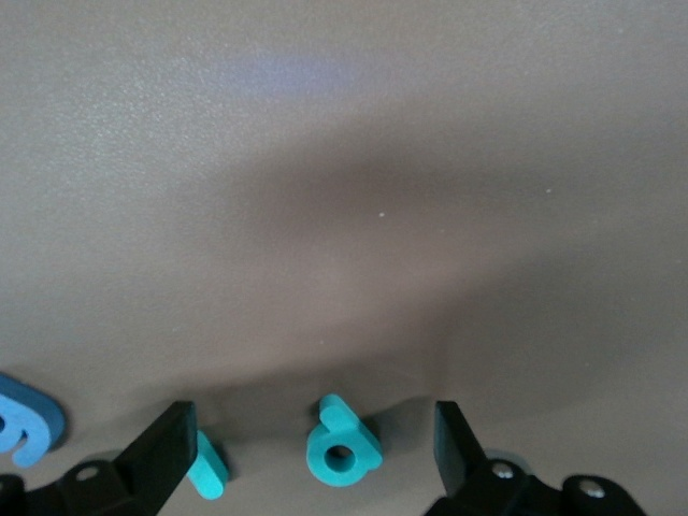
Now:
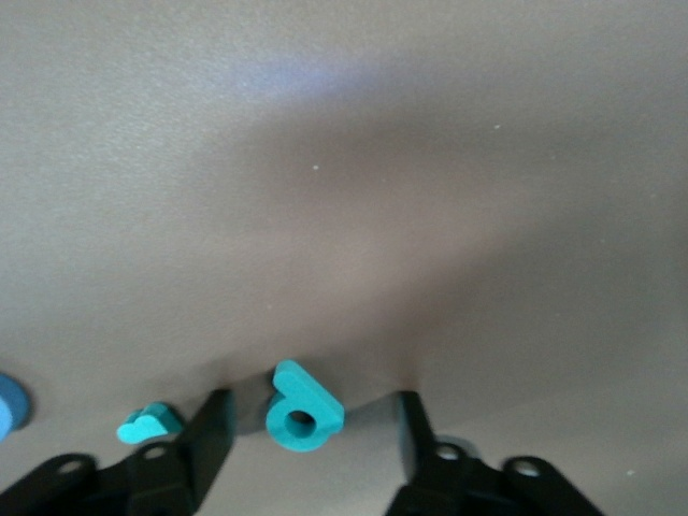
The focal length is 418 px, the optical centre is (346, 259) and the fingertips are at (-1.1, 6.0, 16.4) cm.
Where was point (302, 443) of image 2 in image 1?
[342, 477]
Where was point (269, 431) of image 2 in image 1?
[309, 466]
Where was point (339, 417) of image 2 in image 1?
[377, 453]
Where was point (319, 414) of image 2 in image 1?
[358, 449]
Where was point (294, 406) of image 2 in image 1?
[335, 441]
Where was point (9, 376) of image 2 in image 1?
[45, 394]
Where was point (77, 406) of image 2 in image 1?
[114, 427]
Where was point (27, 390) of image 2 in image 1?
[63, 409]
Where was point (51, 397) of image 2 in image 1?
[85, 415]
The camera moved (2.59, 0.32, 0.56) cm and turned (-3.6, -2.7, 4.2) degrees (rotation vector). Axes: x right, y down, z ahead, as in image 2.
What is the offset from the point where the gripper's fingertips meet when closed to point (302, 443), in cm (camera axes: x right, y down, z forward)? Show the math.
In image 1: (342, 477)
Lens distortion: small
Without the rotation = (342, 477) rotated by (3.6, 2.7, -4.2) degrees = (376, 444)
Disparity in x = 376 - 302 = 74 px
Pixels from centre = 376 - 346 = 30 px
Depth = (focal length × move right - pixels from centre × move ahead) / disparity = (418 × 2.59 - 30 × 0.56) / 74 = (1082.62 - 16.8) / 74 = 1065.82 / 74 = 14.4 cm
Right of the camera = (x - centre x) × depth / focal length = (302 - 346) × 14.4 / 418 = -1.5 cm
Down from the camera = (y - centre y) × depth / focal length = (443 - 259) × 14.4 / 418 = 6.3 cm
Offset = (right, down, depth) - fingertips = (-1.5, 6.3, 14.4) - (-1.1, 6.0, 16.4) = (-0.4, 0.3, -2.0) cm
Is that point where the fingertips would close? yes
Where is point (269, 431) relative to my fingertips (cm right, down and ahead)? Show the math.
In image 1: (309, 466)
Lens distortion: small
Without the rotation = (309, 466) rotated by (3.6, 2.7, -4.2) degrees = (343, 435)
Disparity in x = 343 - 269 = 74 px
Pixels from centre = 343 - 346 = -3 px
Depth = (focal length × move right - pixels from centre × move ahead) / disparity = (418 × 2.59 - (-3) × 0.56) / 74 = (1082.62 - (-1.68)) / 74 = 1084.3 / 74 = 14.7 cm
Right of the camera = (x - centre x) × depth / focal length = (269 - 346) × 14.7 / 418 = -2.7 cm
Down from the camera = (y - centre y) × depth / focal length = (431 - 259) × 14.7 / 418 = 6.0 cm
Offset = (right, down, depth) - fingertips = (-2.7, 6.0, 14.7) - (-1.1, 6.0, 16.4) = (-1.6, 0.0, -1.7) cm
Is that point where the fingertips would close? yes
